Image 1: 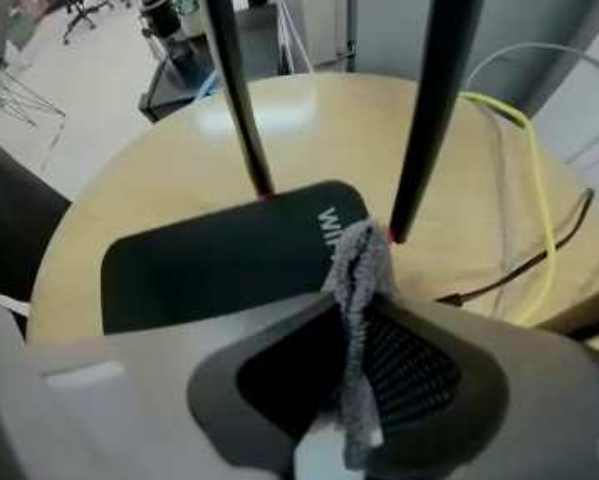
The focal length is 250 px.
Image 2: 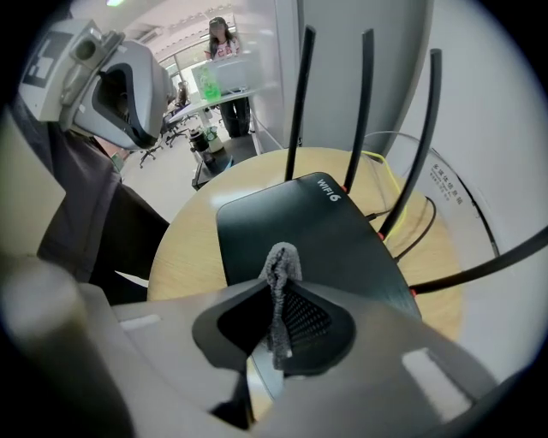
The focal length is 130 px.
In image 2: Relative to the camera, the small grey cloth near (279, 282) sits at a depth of 9.9 cm.
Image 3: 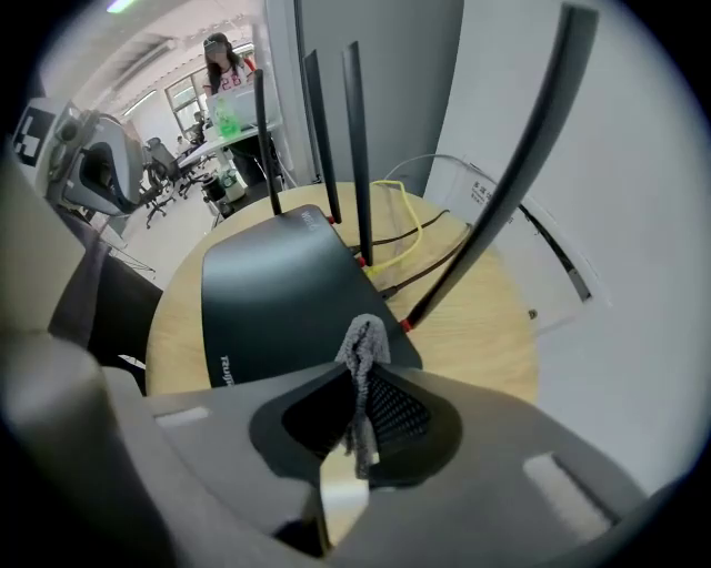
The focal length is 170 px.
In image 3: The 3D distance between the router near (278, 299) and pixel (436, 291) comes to 13.3 cm.
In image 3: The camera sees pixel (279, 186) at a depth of 76.5 cm.
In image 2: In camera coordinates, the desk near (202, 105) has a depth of 61.2 cm.
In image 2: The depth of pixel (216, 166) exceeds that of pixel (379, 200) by 46.9 cm.
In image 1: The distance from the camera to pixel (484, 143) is 17.4 cm.
